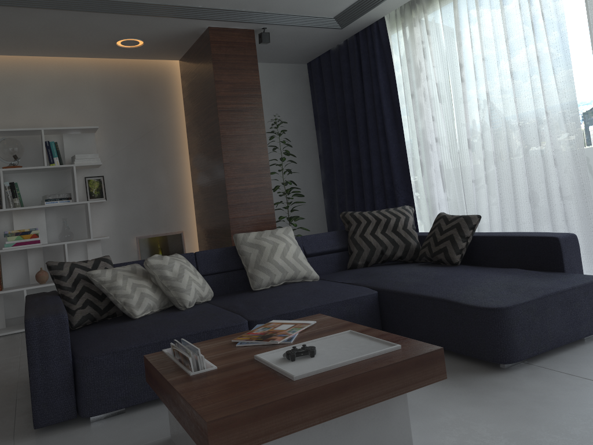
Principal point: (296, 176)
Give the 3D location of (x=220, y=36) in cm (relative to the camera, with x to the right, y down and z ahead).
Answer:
(-70, -129, 473)

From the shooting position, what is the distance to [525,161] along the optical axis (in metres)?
3.77

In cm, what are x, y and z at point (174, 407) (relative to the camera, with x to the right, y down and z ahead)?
(-38, 71, 159)

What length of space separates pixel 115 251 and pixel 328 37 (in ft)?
10.3

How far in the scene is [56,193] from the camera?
5.02 m

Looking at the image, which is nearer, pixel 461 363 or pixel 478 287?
pixel 461 363

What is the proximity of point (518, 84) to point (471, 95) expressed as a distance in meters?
0.47

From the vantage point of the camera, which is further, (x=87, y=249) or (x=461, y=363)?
(x=87, y=249)

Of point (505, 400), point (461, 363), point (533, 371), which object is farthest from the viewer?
point (461, 363)

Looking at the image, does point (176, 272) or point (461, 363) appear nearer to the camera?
point (461, 363)

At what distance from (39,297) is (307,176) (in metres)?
3.80

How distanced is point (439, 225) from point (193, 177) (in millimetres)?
2818

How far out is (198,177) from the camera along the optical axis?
5299 mm

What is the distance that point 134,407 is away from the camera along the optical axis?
2.39 m

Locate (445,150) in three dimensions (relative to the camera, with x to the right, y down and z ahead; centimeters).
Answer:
(132, -23, 454)

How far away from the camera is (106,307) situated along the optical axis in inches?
116

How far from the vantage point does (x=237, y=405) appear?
137cm

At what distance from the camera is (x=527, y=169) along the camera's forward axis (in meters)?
3.76

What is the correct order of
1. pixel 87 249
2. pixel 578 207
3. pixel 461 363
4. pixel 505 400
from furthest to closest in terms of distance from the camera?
pixel 87 249, pixel 578 207, pixel 461 363, pixel 505 400

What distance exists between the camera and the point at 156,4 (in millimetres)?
4052

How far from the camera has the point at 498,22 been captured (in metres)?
3.95

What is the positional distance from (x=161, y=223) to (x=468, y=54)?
3462 millimetres

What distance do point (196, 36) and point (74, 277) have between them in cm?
279
